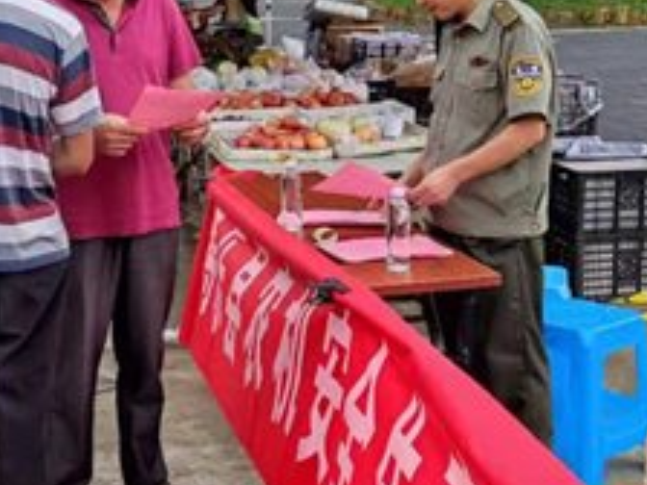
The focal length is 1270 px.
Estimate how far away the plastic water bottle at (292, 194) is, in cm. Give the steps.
Endpoints: (291, 163), (290, 232)
Actual size ≈ 25.8 cm
Apparent size = √((291 − 290)² + (232 − 163)²) = 69 px
Distance from the camera = focal length × actual size / apparent size = 1270 × 25.8 / 69 = 474.9 cm
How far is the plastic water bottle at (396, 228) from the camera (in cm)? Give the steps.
Endpoints: (398, 183), (400, 273)
Actual size ≈ 28.7 cm
Apparent size = √((400 − 398)² + (273 − 183)²) = 90 px
Distance from the camera = focal length × actual size / apparent size = 1270 × 28.7 / 90 = 405.0 cm
